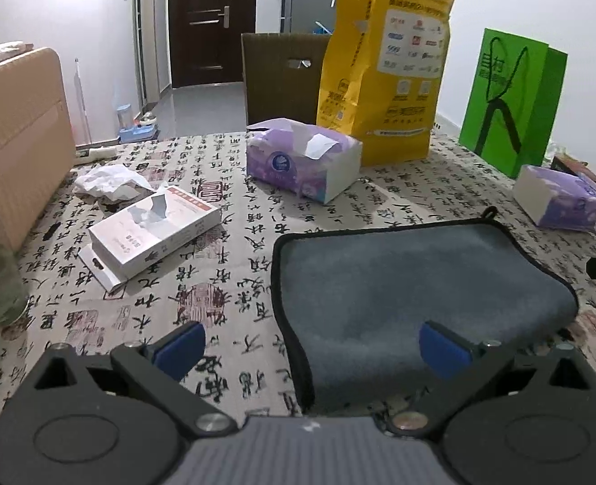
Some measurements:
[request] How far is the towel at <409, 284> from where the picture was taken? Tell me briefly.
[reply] The depth is 11.7 inches.
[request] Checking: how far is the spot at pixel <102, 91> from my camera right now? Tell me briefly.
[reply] It's roughly 85.1 inches from the lens.
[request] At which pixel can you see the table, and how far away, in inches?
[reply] <234, 265>, 13.2 inches
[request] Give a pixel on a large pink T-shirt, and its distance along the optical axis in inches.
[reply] This photo doesn't show any large pink T-shirt.
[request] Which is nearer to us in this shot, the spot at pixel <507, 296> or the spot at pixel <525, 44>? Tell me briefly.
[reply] The spot at pixel <507, 296> is nearer the lens.
